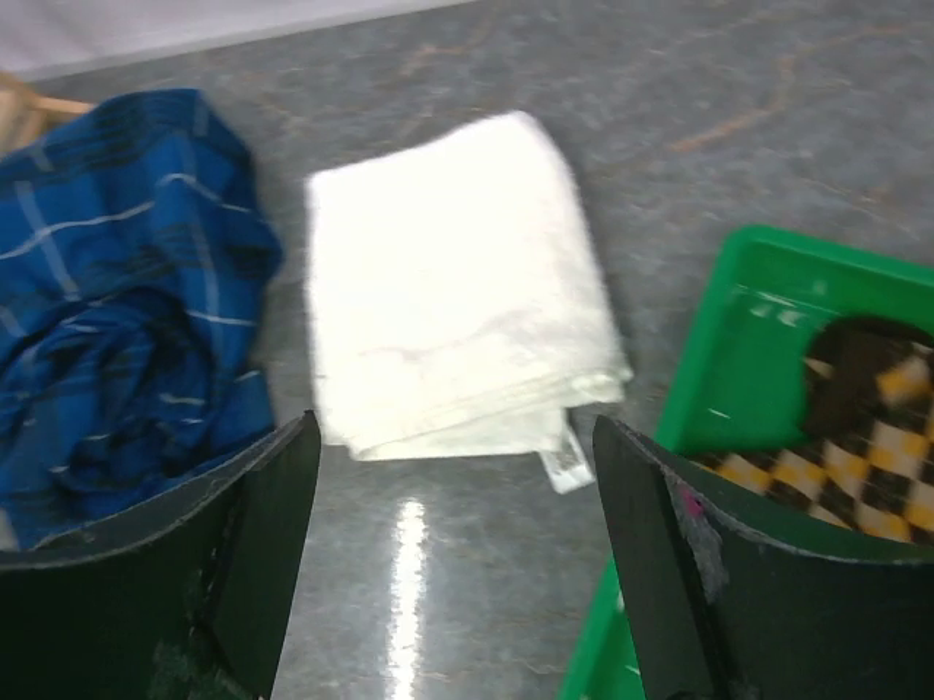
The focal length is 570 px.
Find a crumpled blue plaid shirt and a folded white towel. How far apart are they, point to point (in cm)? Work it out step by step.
Crumpled blue plaid shirt: at (117, 277), depth: about 38.9 cm
Folded white towel: at (453, 277), depth: about 39.1 cm
Offset in the image plane: about 23.1 cm
Depth offset = 39.1 - 38.9 = 0.2 cm
Straight-line distance = sqrt(offset in the image plane^2 + depth offset^2) = sqrt(23.1^2 + 0.2^2) = 23.1 cm
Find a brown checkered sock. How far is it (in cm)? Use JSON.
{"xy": [861, 438], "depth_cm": 32.6}
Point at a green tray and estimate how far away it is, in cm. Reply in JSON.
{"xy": [745, 350], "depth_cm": 37.2}
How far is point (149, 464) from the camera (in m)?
0.414
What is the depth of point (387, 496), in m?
0.407
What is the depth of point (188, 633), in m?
0.077
